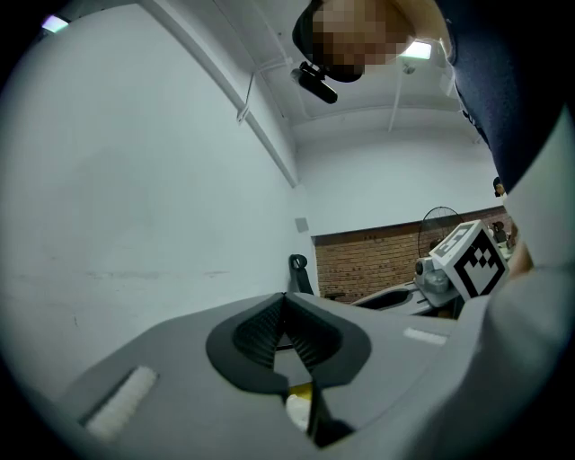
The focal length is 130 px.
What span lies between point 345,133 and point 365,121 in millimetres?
406

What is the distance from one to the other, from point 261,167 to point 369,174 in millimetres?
1659

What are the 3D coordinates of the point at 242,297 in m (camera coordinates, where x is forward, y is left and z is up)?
(0.640, 0.229, -0.354)

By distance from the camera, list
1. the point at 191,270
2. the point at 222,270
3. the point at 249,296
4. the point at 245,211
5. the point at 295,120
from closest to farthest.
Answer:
the point at 191,270
the point at 222,270
the point at 249,296
the point at 245,211
the point at 295,120

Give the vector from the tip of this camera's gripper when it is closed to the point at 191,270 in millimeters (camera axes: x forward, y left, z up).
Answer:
(308, 347, -95)

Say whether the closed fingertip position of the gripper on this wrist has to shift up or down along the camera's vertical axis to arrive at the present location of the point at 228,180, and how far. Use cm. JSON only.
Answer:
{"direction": "up", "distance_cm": 31.6}

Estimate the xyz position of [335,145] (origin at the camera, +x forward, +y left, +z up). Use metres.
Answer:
(2.058, -0.850, 1.450)

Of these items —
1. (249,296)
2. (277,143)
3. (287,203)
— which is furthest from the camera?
(287,203)

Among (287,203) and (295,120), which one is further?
(295,120)

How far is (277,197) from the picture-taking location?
4.275 ft

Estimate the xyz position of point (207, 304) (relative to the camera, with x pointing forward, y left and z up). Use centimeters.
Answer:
(44.7, 31.0, -29.2)

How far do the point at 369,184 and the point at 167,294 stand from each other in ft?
7.596

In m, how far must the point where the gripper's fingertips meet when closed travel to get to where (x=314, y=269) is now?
1.962

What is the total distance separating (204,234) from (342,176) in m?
2.036

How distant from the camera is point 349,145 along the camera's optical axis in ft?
6.475

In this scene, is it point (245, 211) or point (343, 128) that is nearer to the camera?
point (245, 211)

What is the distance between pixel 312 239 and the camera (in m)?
1.993

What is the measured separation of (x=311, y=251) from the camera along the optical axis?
192.9 cm

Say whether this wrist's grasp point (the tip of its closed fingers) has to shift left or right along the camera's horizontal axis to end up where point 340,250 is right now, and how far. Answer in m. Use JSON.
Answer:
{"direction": "right", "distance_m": 0.774}

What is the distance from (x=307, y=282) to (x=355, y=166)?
6.049 ft

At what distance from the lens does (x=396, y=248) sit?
1.584m

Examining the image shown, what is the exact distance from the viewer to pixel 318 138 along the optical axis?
7.169 ft

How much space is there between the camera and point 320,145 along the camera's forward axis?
216.0 centimetres

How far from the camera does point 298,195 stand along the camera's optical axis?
1937mm

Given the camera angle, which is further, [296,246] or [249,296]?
[296,246]

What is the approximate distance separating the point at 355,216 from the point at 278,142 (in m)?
1.383

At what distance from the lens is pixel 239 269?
667mm
